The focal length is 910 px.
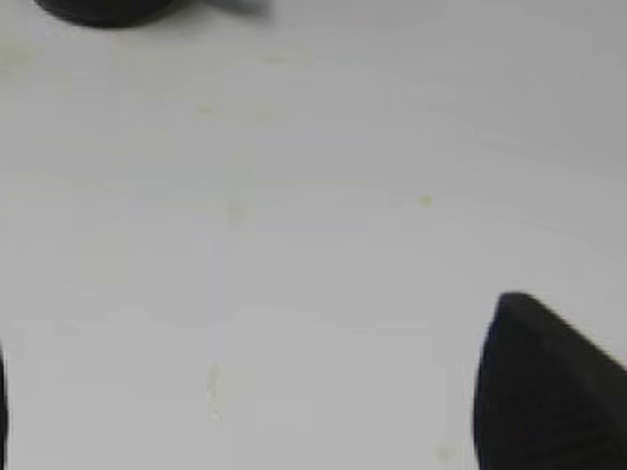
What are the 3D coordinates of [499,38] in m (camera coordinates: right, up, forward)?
(0.092, 0.098, 0.458)

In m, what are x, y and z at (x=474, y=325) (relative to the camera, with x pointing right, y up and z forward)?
(0.062, -0.035, 0.362)

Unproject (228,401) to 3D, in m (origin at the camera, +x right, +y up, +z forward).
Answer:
(-0.031, -0.060, 0.334)

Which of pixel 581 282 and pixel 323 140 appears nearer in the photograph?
pixel 581 282

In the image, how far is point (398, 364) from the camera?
1.147 feet

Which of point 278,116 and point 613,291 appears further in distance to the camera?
point 278,116

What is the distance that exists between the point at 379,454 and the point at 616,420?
24.5cm

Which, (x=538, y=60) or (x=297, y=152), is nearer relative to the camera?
(x=297, y=152)

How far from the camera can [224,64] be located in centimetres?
43.1

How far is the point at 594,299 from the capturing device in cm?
37.5

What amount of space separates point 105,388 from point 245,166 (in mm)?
117

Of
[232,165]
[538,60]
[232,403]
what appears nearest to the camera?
[232,403]

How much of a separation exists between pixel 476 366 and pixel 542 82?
15.9 centimetres

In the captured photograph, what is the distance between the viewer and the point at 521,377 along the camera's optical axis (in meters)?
0.11

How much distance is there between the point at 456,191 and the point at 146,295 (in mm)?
141

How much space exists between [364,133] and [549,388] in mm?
319

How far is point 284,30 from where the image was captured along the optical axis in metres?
0.45

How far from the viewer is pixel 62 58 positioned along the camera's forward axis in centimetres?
42.4

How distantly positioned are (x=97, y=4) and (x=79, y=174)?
0.09 metres

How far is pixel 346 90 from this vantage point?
0.43m

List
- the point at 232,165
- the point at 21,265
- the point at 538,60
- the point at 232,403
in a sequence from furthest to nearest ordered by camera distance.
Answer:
1. the point at 538,60
2. the point at 232,165
3. the point at 21,265
4. the point at 232,403

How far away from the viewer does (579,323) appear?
0.37m

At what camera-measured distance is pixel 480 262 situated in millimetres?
380
